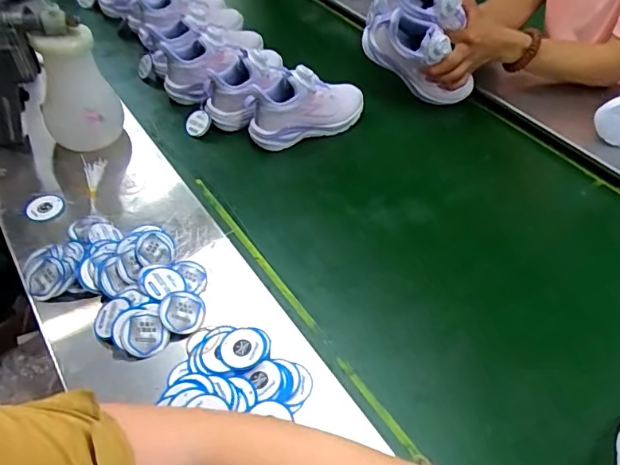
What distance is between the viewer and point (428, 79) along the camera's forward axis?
32.71 inches

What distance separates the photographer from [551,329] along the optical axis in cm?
62.4

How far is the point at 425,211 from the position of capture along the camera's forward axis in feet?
2.385

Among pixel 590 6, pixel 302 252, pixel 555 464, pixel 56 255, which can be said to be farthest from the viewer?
pixel 590 6

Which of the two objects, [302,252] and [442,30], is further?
[442,30]

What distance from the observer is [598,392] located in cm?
55.9

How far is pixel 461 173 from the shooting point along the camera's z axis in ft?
2.580

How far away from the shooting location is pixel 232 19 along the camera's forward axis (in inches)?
35.93

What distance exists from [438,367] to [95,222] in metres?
0.441

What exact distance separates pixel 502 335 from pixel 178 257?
1.352ft

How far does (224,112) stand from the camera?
0.770 meters

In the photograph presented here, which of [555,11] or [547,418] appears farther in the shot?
[555,11]

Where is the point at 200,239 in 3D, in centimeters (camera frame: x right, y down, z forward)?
(-14.1, 0.9, 62.9)

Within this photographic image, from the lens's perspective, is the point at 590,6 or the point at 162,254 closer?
the point at 162,254

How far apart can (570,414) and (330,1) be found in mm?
839

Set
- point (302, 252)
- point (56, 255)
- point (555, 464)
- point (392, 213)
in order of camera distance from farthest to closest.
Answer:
point (392, 213), point (302, 252), point (56, 255), point (555, 464)

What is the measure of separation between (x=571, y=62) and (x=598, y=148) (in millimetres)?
176

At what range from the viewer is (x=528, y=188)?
77.3cm

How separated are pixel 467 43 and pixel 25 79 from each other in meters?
0.647

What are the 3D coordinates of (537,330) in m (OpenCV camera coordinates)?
(0.287, 0.123, 0.619)

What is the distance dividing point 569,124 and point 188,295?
839mm

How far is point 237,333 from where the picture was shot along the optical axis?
52.5 cm

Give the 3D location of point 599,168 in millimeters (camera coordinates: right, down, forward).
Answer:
(466, -103, 789)
